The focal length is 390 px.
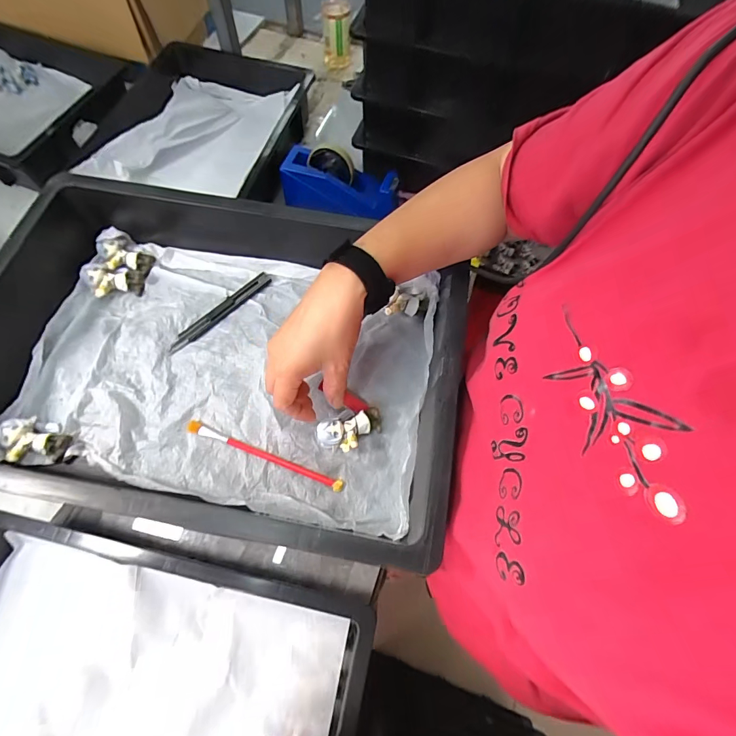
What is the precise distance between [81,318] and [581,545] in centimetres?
50.6

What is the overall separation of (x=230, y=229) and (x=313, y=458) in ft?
0.984

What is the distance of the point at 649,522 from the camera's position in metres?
0.167

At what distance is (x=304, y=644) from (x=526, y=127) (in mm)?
547

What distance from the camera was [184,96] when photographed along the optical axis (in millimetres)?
717

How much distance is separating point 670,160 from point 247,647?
55.4cm

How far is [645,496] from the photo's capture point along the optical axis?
0.563 feet

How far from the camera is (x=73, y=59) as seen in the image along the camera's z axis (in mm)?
711

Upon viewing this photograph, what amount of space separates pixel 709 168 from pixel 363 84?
18.89 inches

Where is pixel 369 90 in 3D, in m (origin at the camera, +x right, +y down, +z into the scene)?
(0.002, -0.373, 0.522)

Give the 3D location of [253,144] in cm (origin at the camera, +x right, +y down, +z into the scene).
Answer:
(-20.6, -40.1, 69.9)

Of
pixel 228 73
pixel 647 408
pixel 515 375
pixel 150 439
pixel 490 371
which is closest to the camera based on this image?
pixel 647 408

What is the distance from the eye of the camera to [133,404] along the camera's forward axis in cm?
39.2

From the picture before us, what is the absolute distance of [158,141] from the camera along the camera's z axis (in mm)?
645

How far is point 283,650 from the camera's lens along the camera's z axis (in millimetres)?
429

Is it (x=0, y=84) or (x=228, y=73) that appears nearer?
(x=228, y=73)

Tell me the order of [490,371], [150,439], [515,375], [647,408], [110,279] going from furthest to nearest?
1. [110,279]
2. [150,439]
3. [490,371]
4. [515,375]
5. [647,408]

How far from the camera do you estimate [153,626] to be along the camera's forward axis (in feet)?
1.385

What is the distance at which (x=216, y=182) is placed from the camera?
72.8 centimetres

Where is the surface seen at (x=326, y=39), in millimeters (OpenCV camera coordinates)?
(-69, -549, 651)

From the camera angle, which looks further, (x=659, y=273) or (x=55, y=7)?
(x=55, y=7)

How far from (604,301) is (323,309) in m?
0.183

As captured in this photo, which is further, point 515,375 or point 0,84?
point 0,84
